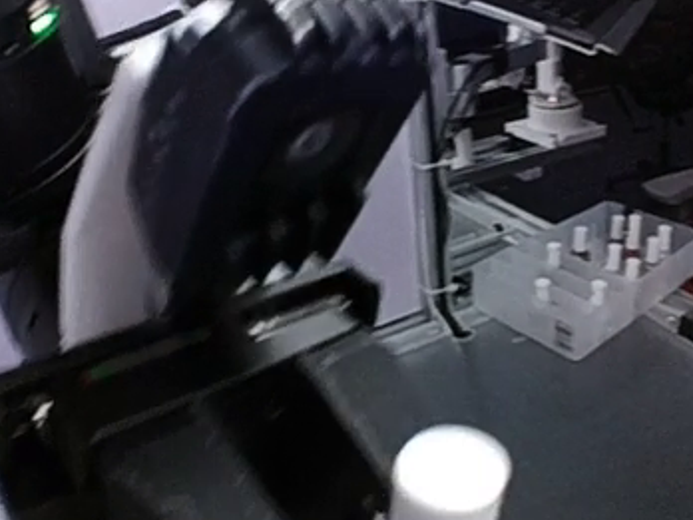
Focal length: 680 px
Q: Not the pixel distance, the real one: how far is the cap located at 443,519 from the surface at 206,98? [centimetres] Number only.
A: 6.2
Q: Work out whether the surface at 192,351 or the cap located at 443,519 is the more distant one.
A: surface at 192,351
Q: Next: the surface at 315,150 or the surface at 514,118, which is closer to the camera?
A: surface at 315,150
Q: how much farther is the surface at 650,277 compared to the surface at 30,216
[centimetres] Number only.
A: 59.6
